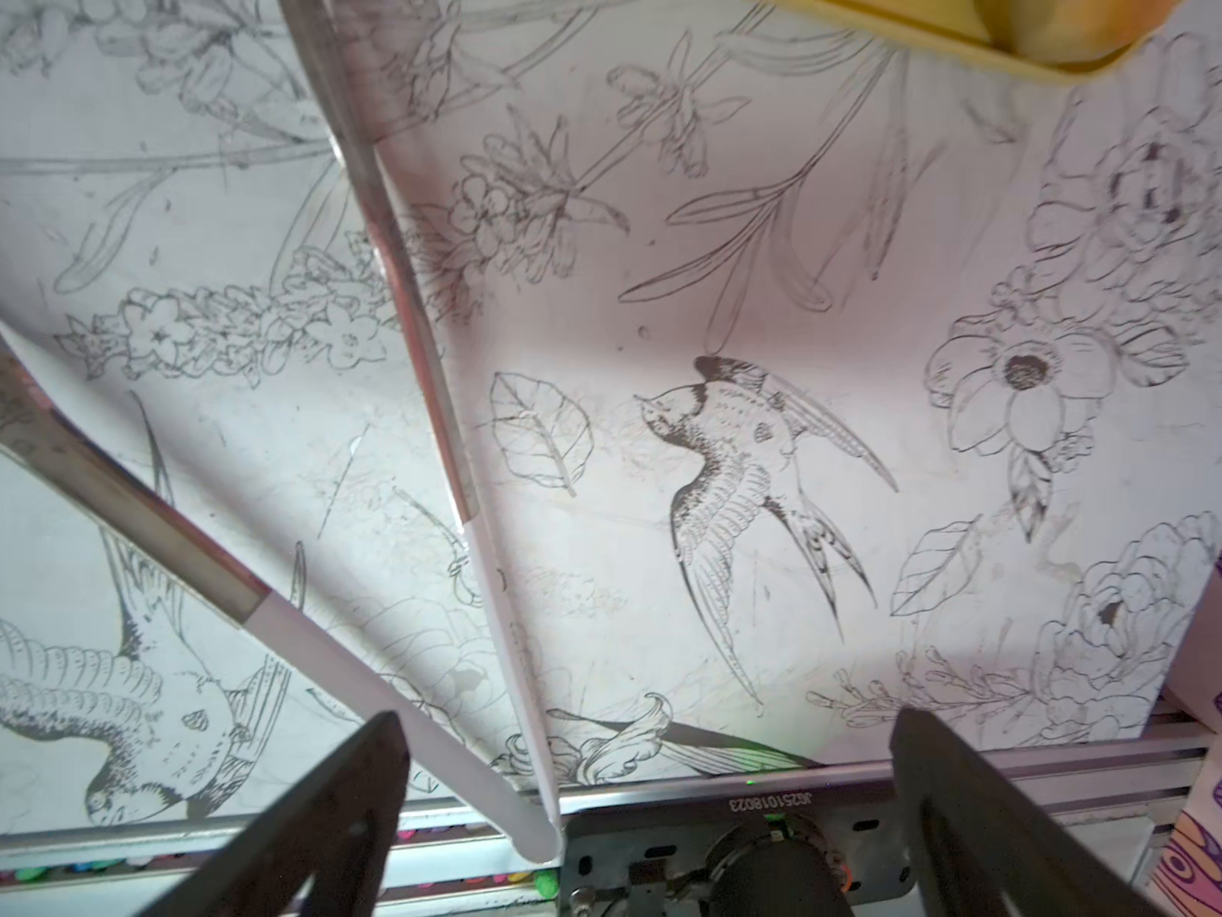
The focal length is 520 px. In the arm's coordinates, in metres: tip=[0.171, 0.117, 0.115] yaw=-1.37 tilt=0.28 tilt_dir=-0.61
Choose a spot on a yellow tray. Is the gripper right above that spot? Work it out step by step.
Yellow tray: at (1044, 56)
Going straight down, the gripper lands at: (598, 508)
Offset right in the picture ≈ 0.146 m
Offset up in the picture ≈ 0.144 m
Picture right, in the arm's axes = (cos(yaw), sin(yaw)) = (cos(-1.37), sin(-1.37)) = (0.199, -0.980)
Picture up, in the arm's axes = (-sin(yaw), cos(yaw)) = (0.980, 0.199)
Move = offset right × picture right + offset up × picture up = 0.146 × (0.199, -0.980) + 0.144 × (0.980, 0.199) = (0.170, -0.114) m
Goal = tip + move = (0.171, 0.117) + (0.170, -0.114) = (0.341, 0.003) m
Length of the move = √(0.170² + (-0.114)²) = 0.205 m
Lined up (within 0.02 m)? 0.205 ≥ 0.02, so no
